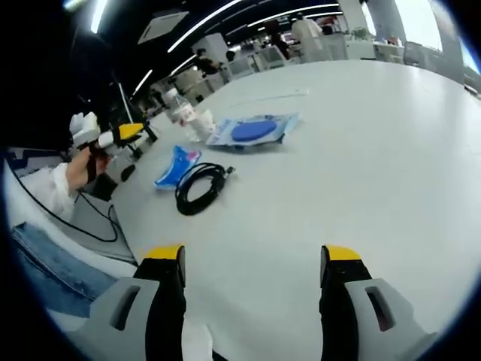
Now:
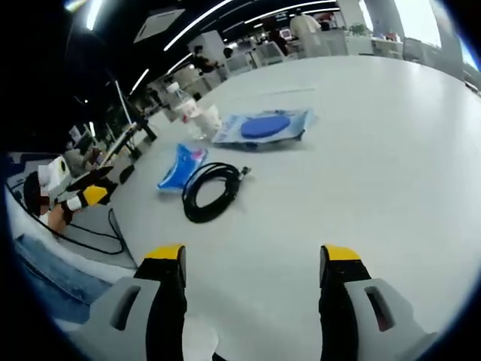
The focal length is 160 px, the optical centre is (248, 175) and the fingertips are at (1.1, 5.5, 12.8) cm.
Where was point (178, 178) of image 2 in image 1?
[173, 177]
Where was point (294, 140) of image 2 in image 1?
[276, 143]
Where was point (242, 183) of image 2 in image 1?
[227, 181]
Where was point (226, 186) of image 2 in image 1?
[212, 184]
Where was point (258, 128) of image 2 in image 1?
[247, 132]
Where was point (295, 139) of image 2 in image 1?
[277, 142]
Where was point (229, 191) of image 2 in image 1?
[214, 188]
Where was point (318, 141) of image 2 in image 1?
[303, 143]
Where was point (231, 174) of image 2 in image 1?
[218, 173]
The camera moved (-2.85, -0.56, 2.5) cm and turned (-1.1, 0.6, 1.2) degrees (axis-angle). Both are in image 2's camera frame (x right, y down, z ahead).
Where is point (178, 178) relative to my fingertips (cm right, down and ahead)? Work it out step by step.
In image 1: (173, 177)
Lens distortion: small
Without the rotation = (173, 177) rotated by (1.1, -0.6, -1.2) degrees = (171, 176)
Disparity in x = 171 - 178 = -7 px, too small to triangulate
Depth ≈ 30.7 cm
Right of the camera ≈ -14.5 cm
Down from the camera ≈ 0.6 cm
Offset = (right, down, depth) - fingertips = (-14.5, 0.6, 30.7) - (1.1, 5.5, 12.8) = (-15.6, -4.9, 17.9) cm
Between the fingers? no
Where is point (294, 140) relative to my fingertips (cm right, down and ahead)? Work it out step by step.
In image 1: (276, 143)
Lens distortion: too large to triangulate
Depth ≈ 24.1 cm
Right of the camera ≈ 7.2 cm
Down from the camera ≈ -5.6 cm
Offset = (right, down, depth) - fingertips = (7.2, -5.6, 24.1) - (1.1, 5.5, 12.8) = (6.1, -11.1, 11.3) cm
Between the fingers? no
